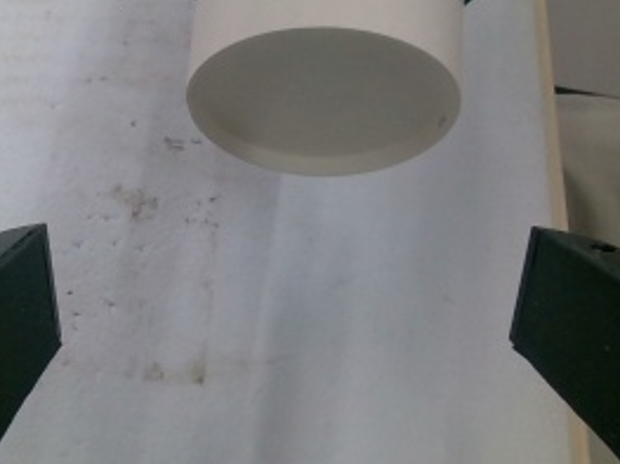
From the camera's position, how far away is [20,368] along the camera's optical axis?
0.082m

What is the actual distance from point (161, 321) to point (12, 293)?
11.8 centimetres

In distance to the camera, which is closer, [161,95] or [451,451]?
[451,451]

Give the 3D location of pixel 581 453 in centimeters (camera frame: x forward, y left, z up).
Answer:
(20.5, -10.0, -8.3)

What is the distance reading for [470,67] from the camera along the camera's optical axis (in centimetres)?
25.0

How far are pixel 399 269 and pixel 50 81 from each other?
0.574 ft

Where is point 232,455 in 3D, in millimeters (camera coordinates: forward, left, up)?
(185, 29, -83)

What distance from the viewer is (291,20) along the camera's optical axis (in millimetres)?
99

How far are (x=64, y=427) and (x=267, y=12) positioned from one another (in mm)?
163

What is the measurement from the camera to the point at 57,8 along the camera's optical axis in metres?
0.231

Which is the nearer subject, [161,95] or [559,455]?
[559,455]

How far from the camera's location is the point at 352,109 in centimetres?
12.0

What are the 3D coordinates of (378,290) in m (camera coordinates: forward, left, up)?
(0.212, -0.027, -0.024)

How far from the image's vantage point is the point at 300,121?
12.4 centimetres

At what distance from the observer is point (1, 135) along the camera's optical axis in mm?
208

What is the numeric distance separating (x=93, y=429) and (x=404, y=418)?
0.117 meters

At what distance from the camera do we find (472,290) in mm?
217

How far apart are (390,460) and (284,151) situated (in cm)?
12.6

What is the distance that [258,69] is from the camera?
10.9 cm

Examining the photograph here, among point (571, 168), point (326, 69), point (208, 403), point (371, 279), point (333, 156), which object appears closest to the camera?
point (326, 69)

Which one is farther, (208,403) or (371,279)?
(371,279)

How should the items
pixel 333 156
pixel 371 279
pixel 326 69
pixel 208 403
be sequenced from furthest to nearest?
pixel 371 279, pixel 208 403, pixel 333 156, pixel 326 69

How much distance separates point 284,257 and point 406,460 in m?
0.089
